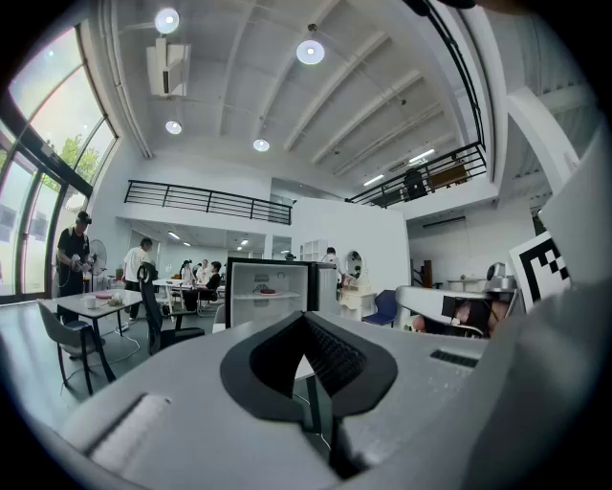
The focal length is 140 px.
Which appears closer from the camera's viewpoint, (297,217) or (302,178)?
(297,217)

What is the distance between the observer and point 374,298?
2257 millimetres

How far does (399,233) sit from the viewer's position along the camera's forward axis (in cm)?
206.9

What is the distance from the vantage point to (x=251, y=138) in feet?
13.743

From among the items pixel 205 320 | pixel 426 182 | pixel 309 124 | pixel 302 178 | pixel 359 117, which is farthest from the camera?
pixel 302 178

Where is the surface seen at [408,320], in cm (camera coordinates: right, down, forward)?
(158.0, 117.4, 177.6)

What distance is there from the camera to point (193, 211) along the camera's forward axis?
11.345 feet

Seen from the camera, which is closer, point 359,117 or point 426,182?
point 426,182

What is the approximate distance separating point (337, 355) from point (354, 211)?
3.087m

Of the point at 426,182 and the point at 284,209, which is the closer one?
the point at 426,182

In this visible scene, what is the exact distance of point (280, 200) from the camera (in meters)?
5.330

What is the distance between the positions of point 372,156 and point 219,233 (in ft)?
21.553

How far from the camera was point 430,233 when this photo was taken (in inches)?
128.80

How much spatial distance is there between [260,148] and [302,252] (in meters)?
3.493

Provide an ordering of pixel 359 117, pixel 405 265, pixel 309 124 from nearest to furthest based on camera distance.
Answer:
pixel 405 265
pixel 359 117
pixel 309 124

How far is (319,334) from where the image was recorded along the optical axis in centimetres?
8.4

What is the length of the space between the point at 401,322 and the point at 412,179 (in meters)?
3.734

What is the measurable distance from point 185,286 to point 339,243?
12.868ft

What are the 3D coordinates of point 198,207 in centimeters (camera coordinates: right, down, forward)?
(-312.3, -106.1, 359.7)

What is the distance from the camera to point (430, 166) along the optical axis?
287.9 cm

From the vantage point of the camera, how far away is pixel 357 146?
16.092 feet

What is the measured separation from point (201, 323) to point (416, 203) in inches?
218.44

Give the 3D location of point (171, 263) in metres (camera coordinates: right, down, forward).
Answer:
(-4.327, 0.657, 3.669)
